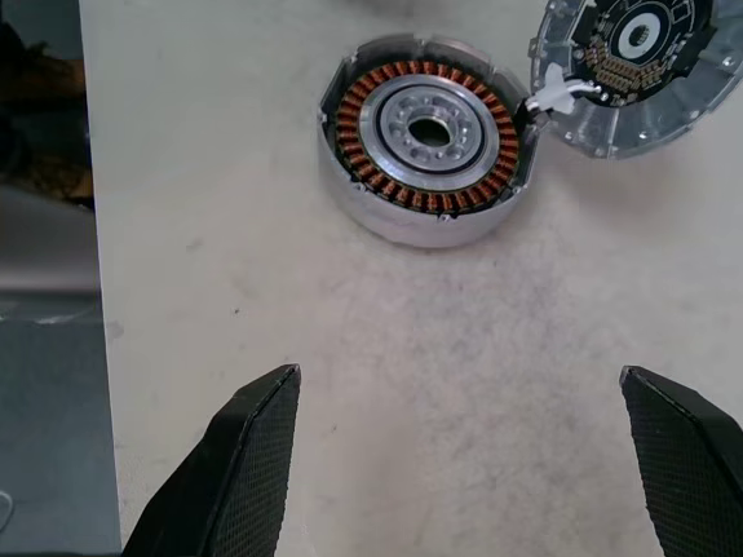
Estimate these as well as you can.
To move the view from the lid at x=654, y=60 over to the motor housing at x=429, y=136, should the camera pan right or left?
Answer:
left
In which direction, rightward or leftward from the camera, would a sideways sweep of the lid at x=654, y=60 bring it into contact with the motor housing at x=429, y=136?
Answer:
leftward
